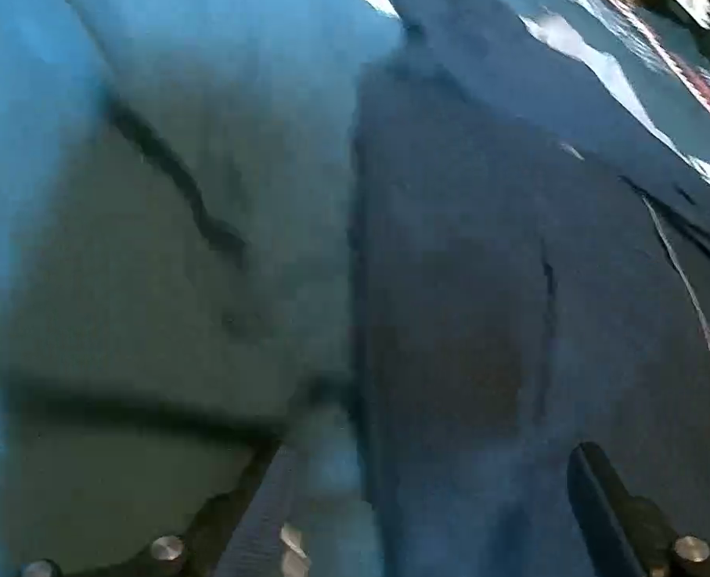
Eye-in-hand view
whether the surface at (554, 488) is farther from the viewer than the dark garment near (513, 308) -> nope
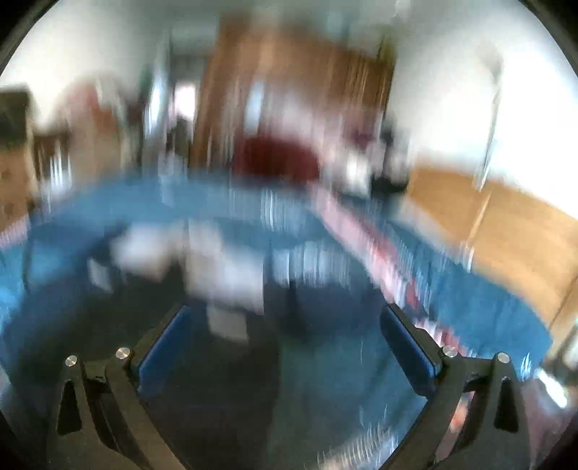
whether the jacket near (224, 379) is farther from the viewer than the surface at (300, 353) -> nope
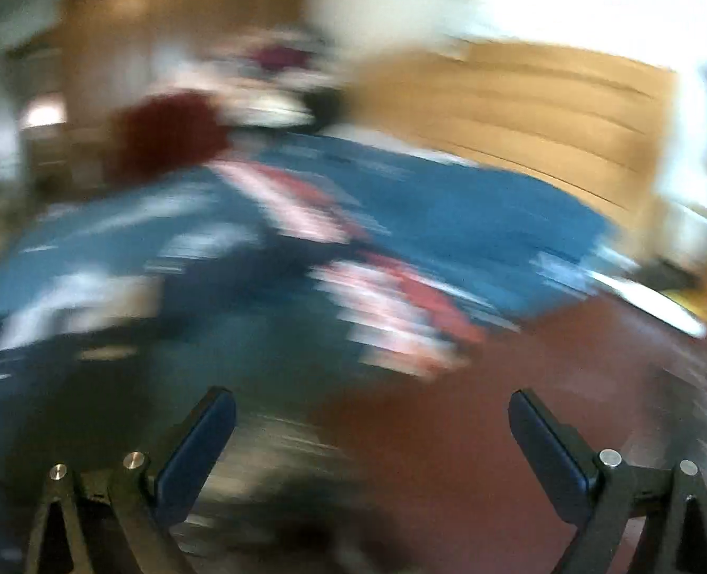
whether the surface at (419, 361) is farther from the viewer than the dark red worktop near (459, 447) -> yep
